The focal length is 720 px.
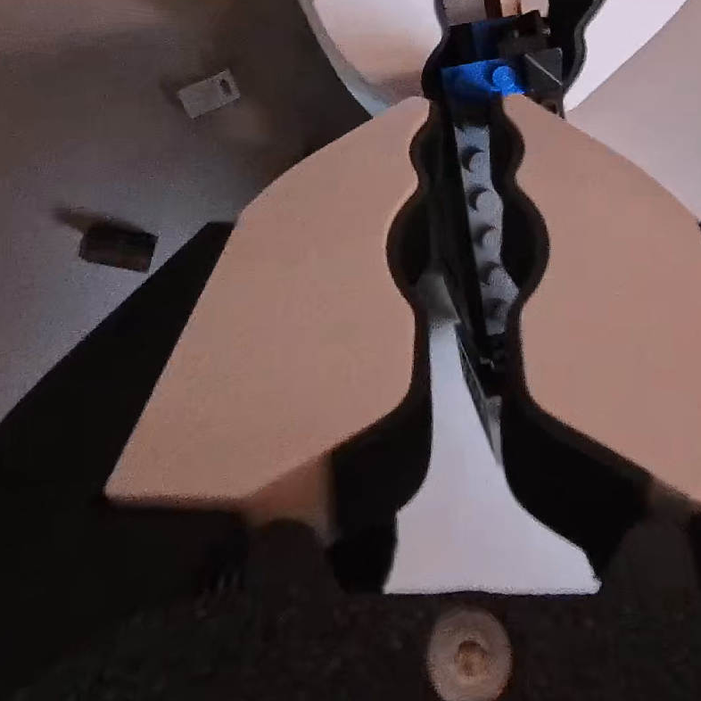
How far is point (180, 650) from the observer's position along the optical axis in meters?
0.060

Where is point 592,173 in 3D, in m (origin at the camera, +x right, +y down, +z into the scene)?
(0.036, -0.026, 0.097)

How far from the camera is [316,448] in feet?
0.242

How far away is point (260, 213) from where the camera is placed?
0.325 ft

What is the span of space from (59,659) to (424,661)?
0.089 ft

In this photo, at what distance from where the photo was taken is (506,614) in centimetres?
5.8

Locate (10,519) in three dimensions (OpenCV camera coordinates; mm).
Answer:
(-28, 12, 74)

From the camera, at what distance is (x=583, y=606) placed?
0.058m

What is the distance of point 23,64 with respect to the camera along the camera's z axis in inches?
7.13

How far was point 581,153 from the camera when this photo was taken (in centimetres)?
10.1

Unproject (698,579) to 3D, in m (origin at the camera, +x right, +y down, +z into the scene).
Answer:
(0.031, 0.018, 0.065)

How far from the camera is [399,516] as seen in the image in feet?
0.783

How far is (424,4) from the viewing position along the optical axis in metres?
0.114
